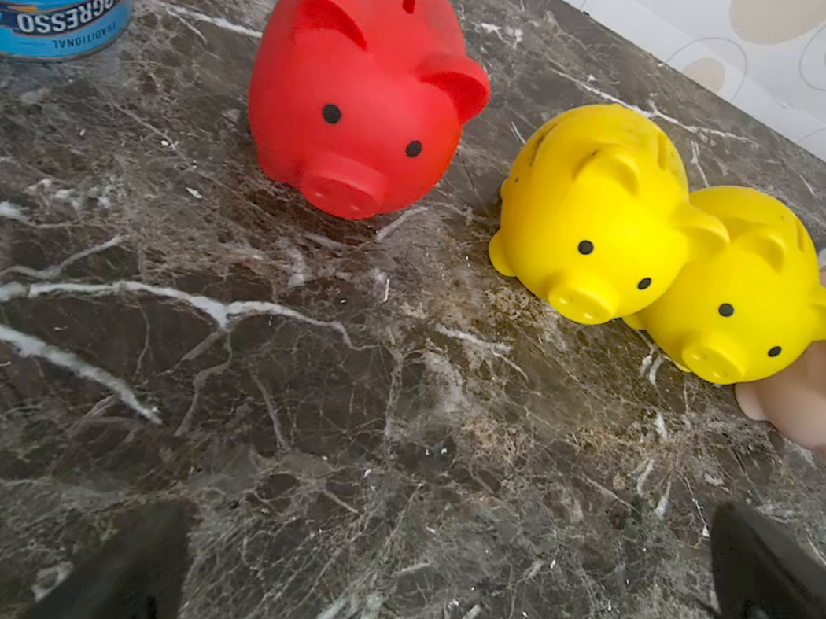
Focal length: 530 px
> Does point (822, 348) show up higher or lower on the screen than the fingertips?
In the picture, point (822, 348) appears higher than the fingertips.
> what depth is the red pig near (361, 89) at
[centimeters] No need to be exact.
21 centimetres.
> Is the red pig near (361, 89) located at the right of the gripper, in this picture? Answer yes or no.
No.
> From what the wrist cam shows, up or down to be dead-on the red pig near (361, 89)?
Should be up.
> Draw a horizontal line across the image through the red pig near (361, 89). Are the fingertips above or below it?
In the image, the fingertips are below the red pig near (361, 89).
